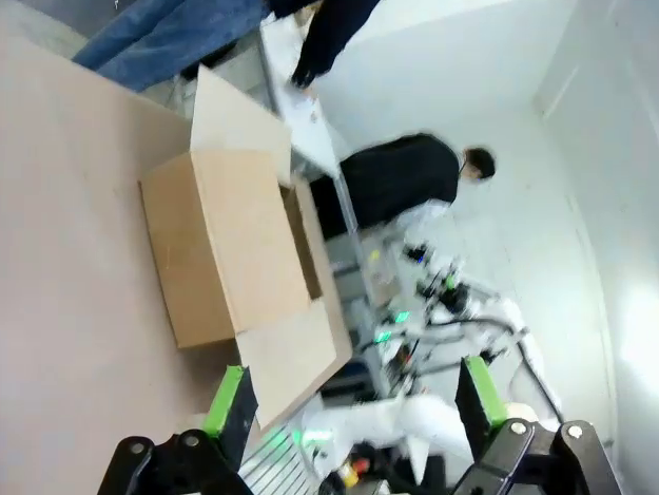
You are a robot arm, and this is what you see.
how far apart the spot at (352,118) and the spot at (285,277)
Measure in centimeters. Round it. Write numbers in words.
two hundred thirty-nine centimetres
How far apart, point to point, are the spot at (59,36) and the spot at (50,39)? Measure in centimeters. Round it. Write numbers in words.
six centimetres
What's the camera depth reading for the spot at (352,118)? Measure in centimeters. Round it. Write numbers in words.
two hundred seventy-three centimetres
